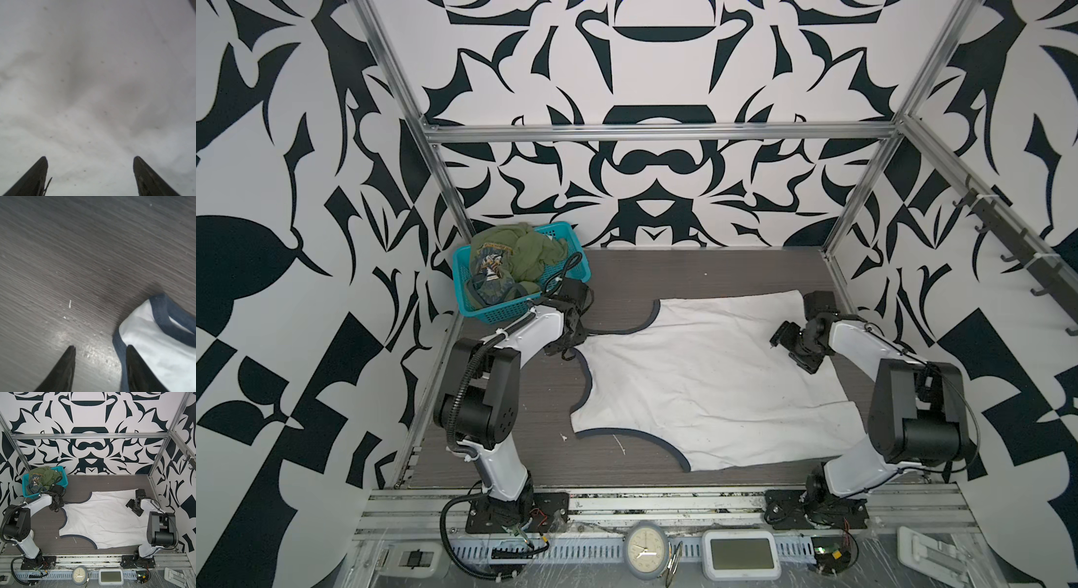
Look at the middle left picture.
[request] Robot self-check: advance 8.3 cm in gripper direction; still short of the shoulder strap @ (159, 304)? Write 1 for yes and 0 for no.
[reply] 0
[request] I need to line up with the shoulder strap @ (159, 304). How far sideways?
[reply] 73 mm to the right
